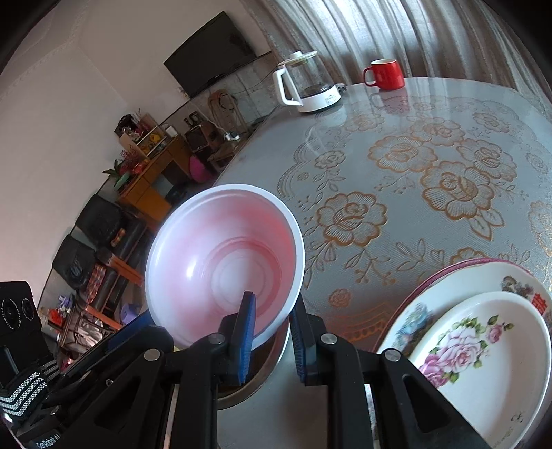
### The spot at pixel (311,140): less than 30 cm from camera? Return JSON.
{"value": false}

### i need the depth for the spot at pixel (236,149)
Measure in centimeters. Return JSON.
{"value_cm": 183.1}

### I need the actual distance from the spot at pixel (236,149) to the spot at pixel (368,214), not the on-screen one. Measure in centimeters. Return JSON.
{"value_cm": 185.6}

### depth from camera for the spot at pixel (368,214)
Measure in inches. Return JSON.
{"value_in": 8.9}

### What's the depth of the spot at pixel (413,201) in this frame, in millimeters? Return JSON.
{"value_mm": 204}

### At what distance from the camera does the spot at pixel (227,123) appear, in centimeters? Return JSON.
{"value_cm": 198.9}

